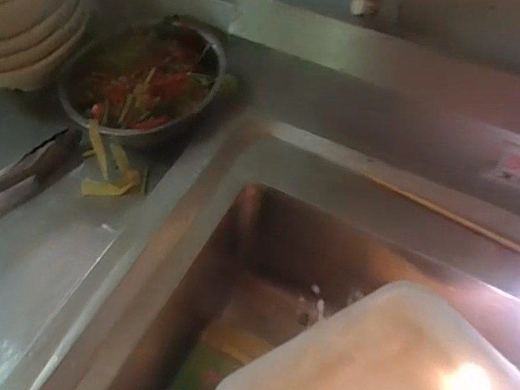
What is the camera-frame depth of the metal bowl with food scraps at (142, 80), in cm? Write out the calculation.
Edge pixels: (58, 80), (222, 80)
Actual span across the view ≈ 20.4 cm
Span in pixels = 222 − 58 = 164 px
Focal length ≈ 450 px
Depth = focal length × actual span ÷ span in pixels = 450 × 20.4 ÷ 164 = 56.0 cm
